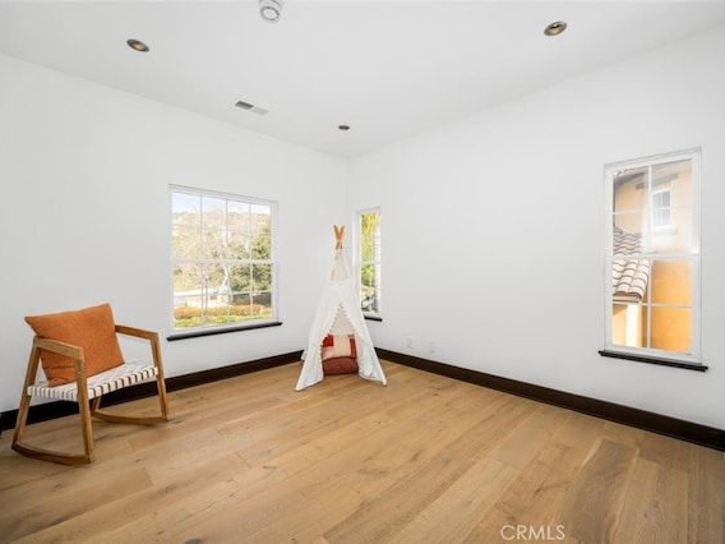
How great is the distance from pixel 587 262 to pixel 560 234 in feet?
1.06

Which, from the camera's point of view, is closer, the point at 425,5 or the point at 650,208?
the point at 425,5

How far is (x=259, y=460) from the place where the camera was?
84.1 inches

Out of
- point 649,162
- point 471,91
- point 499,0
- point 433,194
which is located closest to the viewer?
point 499,0

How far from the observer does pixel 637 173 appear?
2584 mm

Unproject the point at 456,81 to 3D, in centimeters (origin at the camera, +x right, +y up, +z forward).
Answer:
(82, 166, 288)

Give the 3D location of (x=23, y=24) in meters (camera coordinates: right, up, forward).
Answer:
(-2.26, 1.65, 2.28)

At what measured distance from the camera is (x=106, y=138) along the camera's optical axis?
9.94 feet

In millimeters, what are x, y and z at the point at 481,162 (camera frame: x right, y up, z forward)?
(1242, 1130, 3426)

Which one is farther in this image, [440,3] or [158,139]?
[158,139]

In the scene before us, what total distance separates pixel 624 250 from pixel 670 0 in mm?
1633

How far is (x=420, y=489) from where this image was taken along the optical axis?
72.4 inches

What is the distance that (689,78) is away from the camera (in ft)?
7.47

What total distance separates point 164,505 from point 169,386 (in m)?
1.79

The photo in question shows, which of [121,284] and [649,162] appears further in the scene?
[121,284]

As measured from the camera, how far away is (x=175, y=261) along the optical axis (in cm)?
349

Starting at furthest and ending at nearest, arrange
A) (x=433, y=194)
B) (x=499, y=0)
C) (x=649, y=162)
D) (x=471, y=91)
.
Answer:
(x=433, y=194)
(x=471, y=91)
(x=649, y=162)
(x=499, y=0)

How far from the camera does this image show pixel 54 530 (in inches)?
62.7

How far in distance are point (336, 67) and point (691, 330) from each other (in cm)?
331

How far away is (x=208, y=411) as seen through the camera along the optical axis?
2.86m

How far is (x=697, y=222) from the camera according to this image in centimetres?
230

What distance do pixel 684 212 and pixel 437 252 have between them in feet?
6.86

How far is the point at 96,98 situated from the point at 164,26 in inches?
47.8
